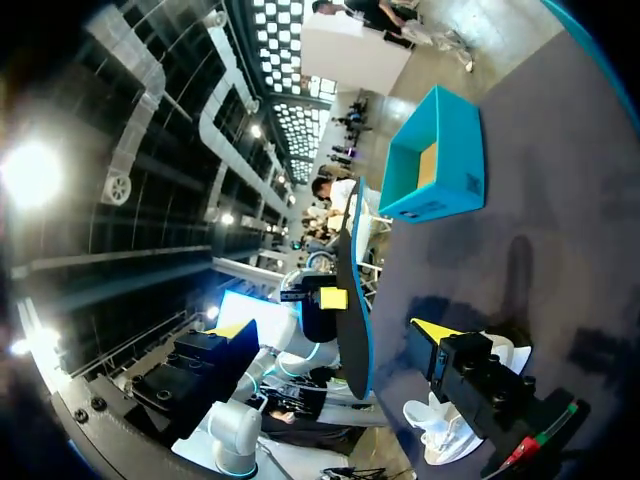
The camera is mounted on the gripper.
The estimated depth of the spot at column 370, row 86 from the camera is 4.63 m.
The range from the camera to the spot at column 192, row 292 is 5.24 m.
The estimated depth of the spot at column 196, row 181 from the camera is 4.54 m.
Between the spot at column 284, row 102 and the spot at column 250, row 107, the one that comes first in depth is the spot at column 250, row 107.
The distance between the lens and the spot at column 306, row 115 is 6.65 m.
